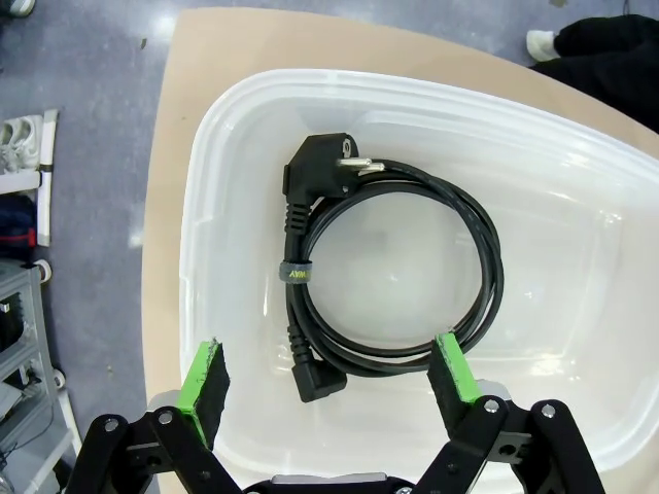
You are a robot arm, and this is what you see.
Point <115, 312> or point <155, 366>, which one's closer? Point <155, 366>.
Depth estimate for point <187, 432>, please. Around 8.7 cm.
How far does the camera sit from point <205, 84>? Around 23.8 cm.
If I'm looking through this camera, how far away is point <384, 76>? Around 13.1 cm.
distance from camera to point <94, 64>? Around 101.9 cm.
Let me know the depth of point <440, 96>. Around 13.5 cm.
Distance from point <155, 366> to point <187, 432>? Around 23.5 cm.
